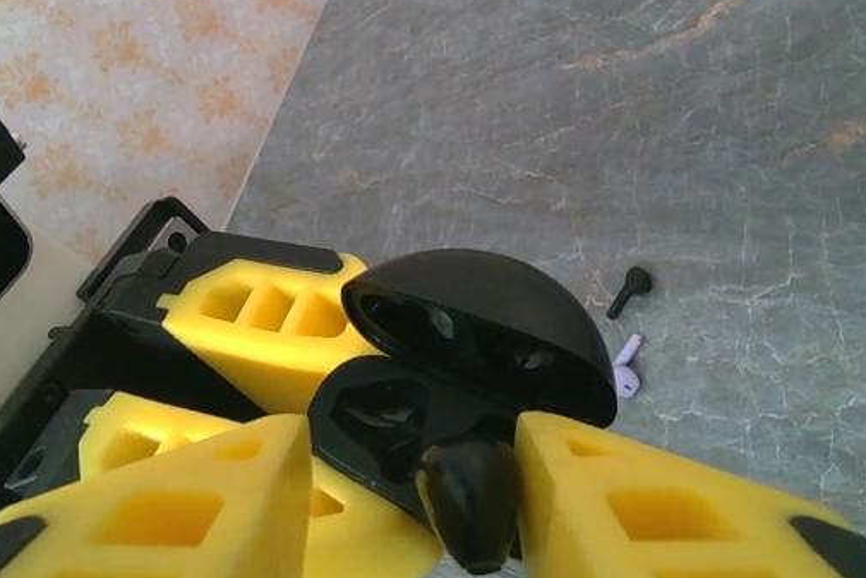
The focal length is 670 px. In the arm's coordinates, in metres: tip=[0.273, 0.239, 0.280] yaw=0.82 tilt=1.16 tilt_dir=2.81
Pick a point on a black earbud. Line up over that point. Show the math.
Black earbud: at (470, 498)
Going straight down, the gripper lands at: (443, 449)
Gap right in the image ≈ 0.010 m
Gap up in the image ≈ -0.008 m
Image right, in the arm's axes = (cos(yaw), sin(yaw)) = (cos(0.82), sin(0.82)) = (0.682, 0.731)
Image up, in the arm's axes = (-sin(yaw), cos(yaw)) = (-0.731, 0.682)
Move = gap right × image right + gap up × image up = 0.010 × (0.682, 0.731) + (-0.008) × (-0.731, 0.682) = (0.013, 0.002) m
Goal = tip + move = (0.273, 0.239) + (0.013, 0.002) = (0.286, 0.241) m
Distance to move = √(0.013² + 0.002²) = 0.013 m
Lined up to begin with (within 0.02 m)? 0.013 < 0.02, so yes
